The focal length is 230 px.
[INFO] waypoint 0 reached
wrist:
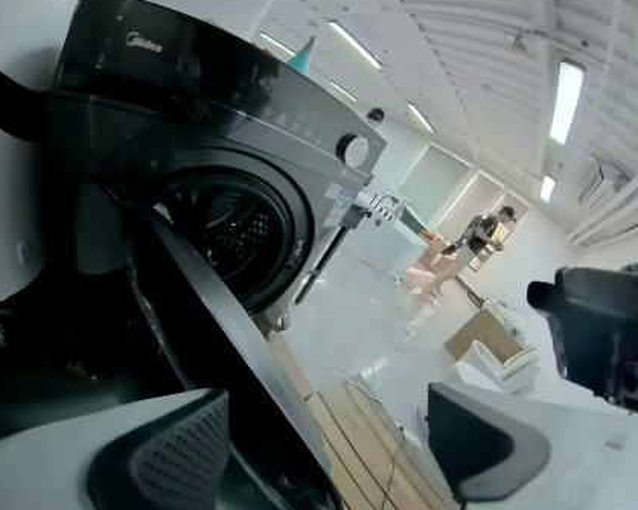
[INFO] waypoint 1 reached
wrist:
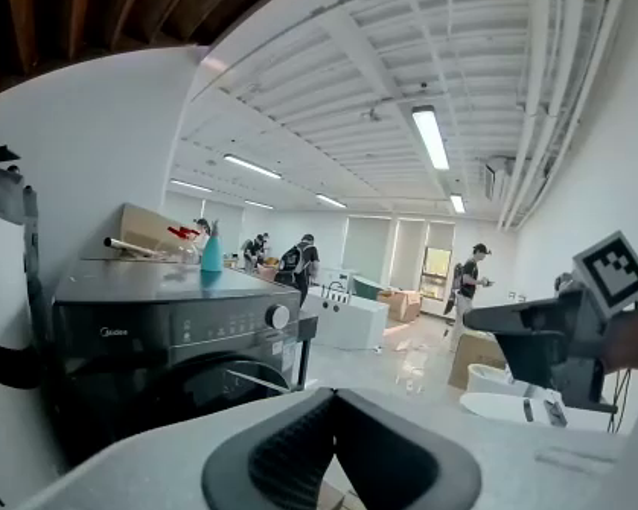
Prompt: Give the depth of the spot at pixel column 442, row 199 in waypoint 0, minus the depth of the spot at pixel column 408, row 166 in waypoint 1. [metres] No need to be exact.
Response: 1.9 metres

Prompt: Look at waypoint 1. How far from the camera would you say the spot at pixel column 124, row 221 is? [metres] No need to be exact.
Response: 1.3 metres

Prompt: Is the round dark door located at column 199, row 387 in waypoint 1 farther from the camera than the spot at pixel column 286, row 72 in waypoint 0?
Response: Yes

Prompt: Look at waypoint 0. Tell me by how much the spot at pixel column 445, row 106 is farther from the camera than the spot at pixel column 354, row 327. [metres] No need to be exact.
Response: 2.0 metres

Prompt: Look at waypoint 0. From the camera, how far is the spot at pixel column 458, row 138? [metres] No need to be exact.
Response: 4.7 metres

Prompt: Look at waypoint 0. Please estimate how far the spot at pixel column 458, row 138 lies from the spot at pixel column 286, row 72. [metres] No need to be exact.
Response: 6.0 metres

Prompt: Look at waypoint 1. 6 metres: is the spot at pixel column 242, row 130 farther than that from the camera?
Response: No

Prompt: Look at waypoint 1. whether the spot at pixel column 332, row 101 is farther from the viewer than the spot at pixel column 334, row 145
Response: No

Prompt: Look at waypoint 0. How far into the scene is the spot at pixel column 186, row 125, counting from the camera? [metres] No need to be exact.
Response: 0.3 metres

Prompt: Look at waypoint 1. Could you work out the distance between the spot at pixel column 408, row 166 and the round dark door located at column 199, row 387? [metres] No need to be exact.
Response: 4.1 metres

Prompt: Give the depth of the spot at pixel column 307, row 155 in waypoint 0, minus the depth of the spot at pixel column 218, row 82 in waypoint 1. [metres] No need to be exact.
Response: -1.8 metres

